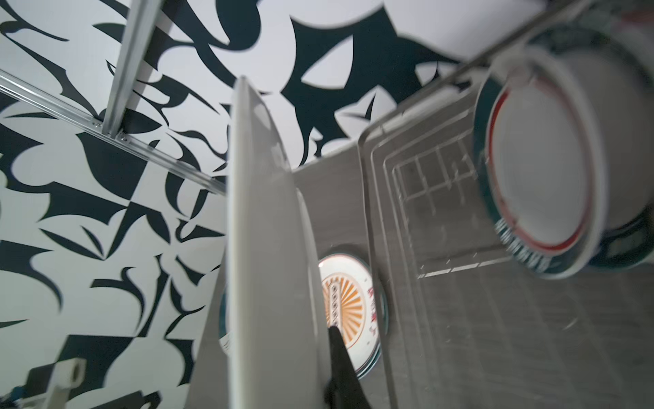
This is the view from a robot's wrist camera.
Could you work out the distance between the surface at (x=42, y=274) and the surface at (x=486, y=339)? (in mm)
The Euclidean distance from the surface at (x=42, y=274) to the surface at (x=486, y=339) measures 858 millimetres.
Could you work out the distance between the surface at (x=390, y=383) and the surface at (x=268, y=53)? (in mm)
The Euclidean distance from the surface at (x=390, y=383) to the surface at (x=268, y=53) measures 511 millimetres.
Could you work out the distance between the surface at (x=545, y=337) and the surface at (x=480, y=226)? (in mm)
The Euclidean distance from the surface at (x=545, y=337) to the surface at (x=480, y=226) measures 119 millimetres.
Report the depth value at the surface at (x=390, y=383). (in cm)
The range from the camera to the surface at (x=390, y=383) is 29.3 centimetres.
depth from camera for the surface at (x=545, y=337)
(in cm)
Seen from the camera, the surface at (x=545, y=337) lies at a depth of 22.3 centimetres.
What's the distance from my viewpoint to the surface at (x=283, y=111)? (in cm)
The surface at (x=283, y=111) has a depth from the camera of 51.4 centimetres.
